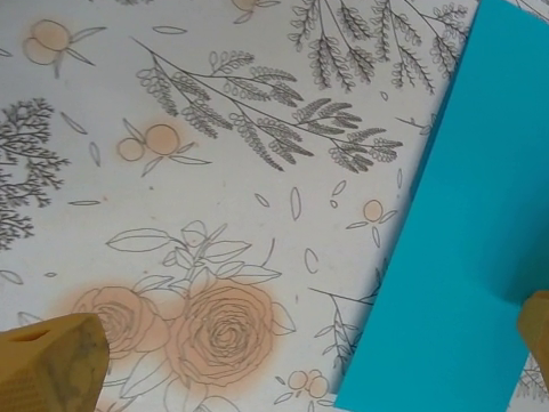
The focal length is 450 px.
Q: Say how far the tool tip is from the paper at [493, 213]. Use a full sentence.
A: Right now, the paper at [493, 213] is 14 cm from the gripper tips.
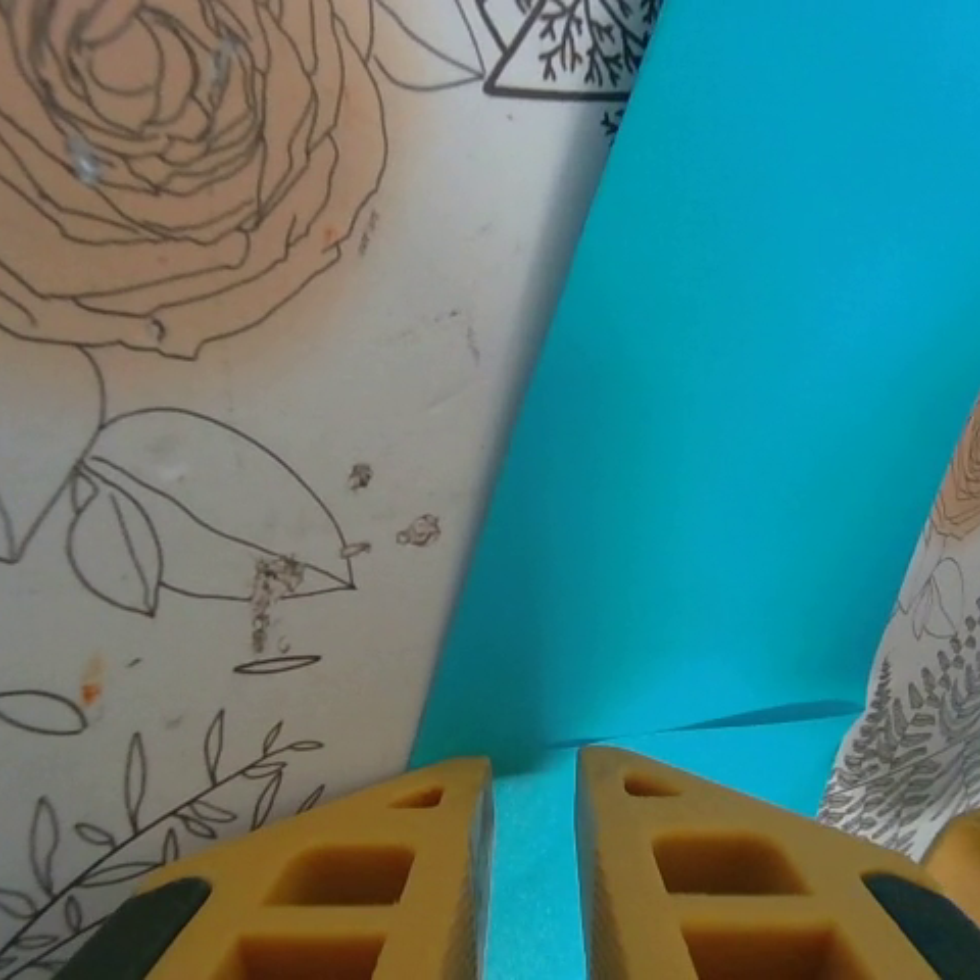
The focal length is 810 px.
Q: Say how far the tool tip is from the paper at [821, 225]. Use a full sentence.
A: Right now, the paper at [821, 225] is 8 cm from the gripper tips.
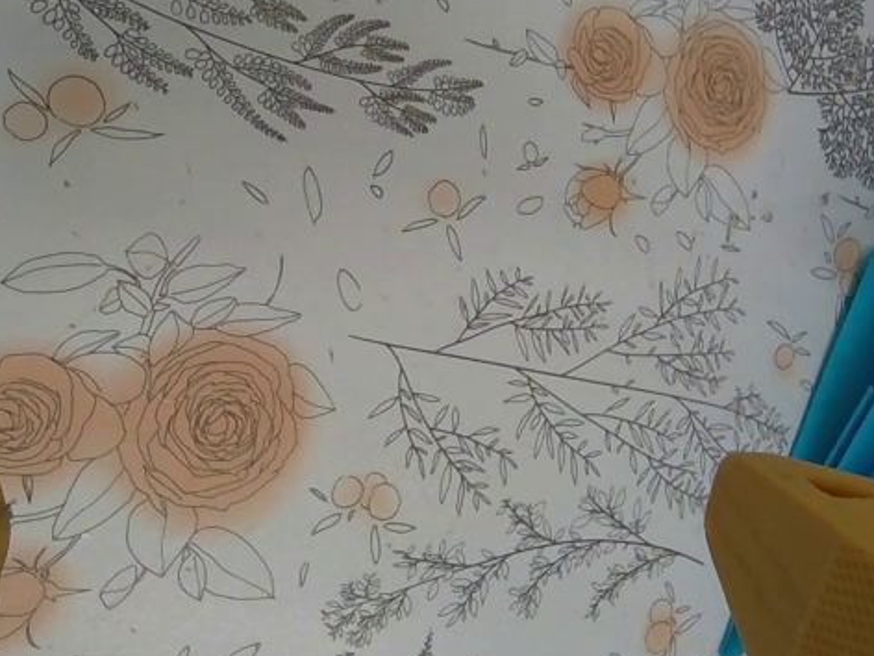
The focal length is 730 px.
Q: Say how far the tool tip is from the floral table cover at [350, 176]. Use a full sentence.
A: Right now, the floral table cover at [350, 176] is 9 cm from the gripper tips.
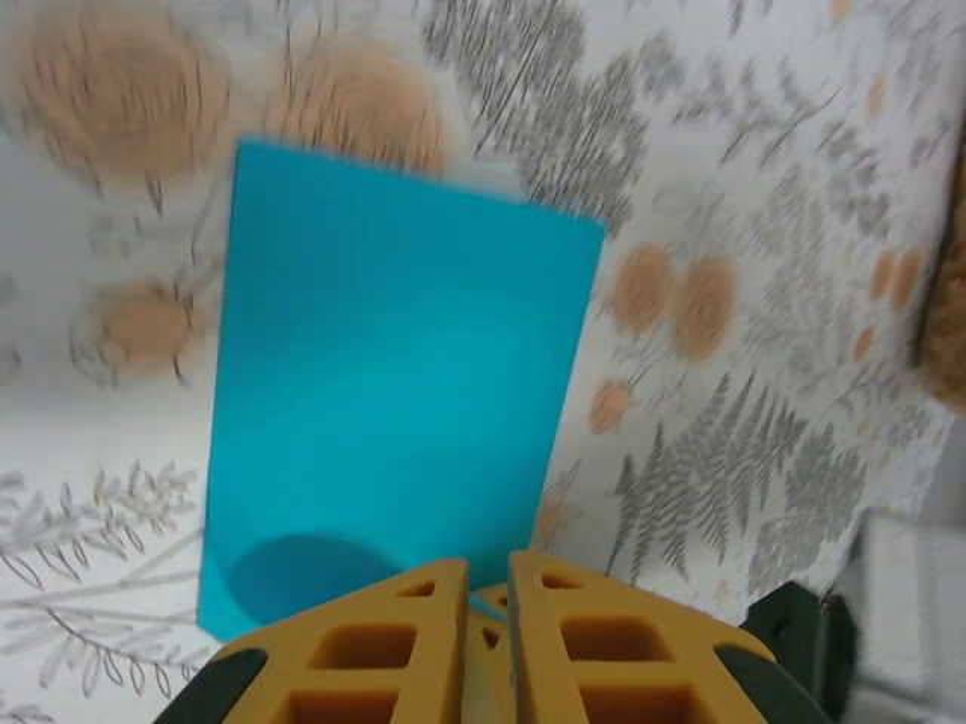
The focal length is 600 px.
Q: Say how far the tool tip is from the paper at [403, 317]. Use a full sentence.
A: Right now, the paper at [403, 317] is 7 cm from the gripper tips.
